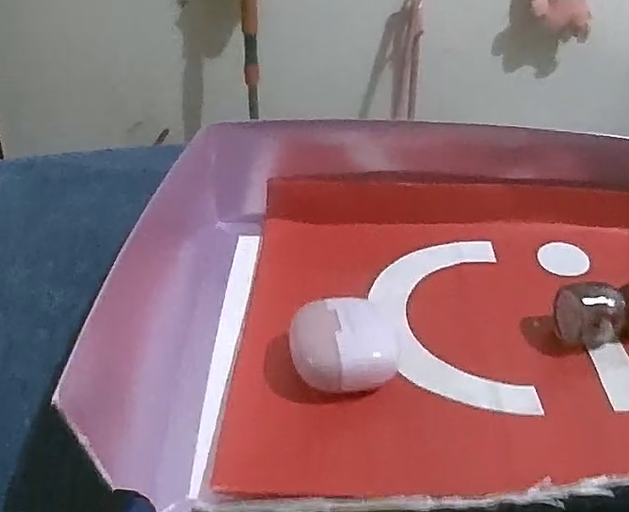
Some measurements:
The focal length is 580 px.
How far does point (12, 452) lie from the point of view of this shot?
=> 20.2 cm
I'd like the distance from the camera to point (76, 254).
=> 31.9 cm
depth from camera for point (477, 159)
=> 31.1 cm
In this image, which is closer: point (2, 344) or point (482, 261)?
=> point (2, 344)
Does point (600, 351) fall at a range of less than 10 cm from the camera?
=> nope
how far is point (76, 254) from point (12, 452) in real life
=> 14.2 cm
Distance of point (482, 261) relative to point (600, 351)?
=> 8.2 cm
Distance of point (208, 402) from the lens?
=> 22.3 cm
